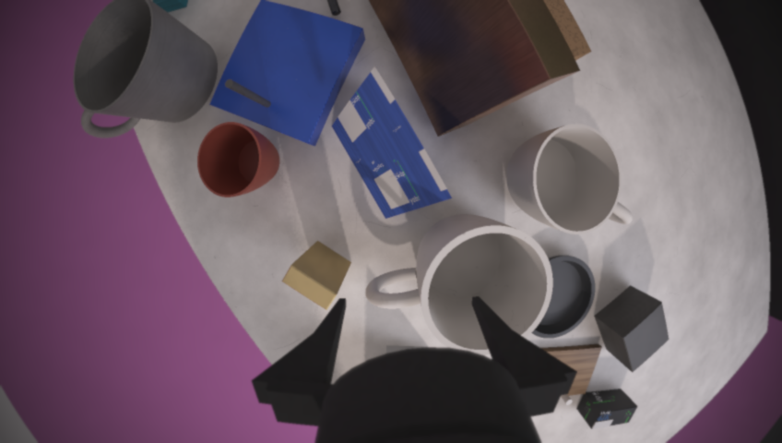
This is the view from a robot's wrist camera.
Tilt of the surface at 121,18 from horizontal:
88°
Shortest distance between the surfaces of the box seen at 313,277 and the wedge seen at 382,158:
47 mm
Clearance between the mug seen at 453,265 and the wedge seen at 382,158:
20 mm
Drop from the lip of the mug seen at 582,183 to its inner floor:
58 mm
